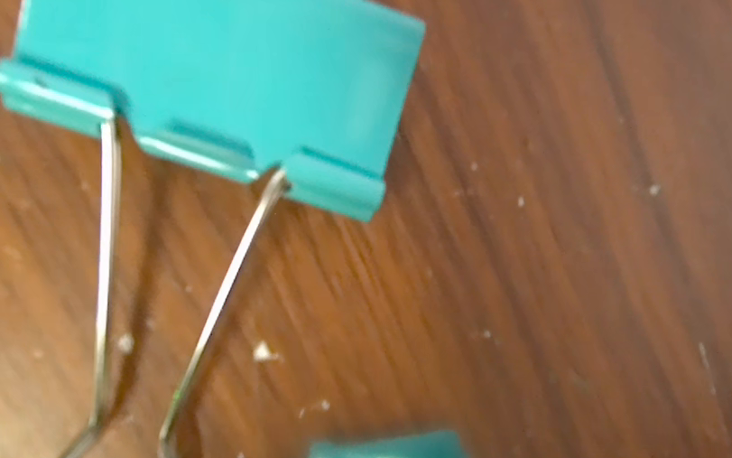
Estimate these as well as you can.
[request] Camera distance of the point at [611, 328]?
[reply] 4.6 inches
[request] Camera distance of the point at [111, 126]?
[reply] 3.3 inches
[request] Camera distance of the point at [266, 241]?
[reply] 4.0 inches
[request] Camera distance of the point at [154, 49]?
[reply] 3.3 inches
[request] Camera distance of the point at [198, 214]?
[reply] 3.8 inches
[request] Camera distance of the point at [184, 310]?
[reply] 3.8 inches
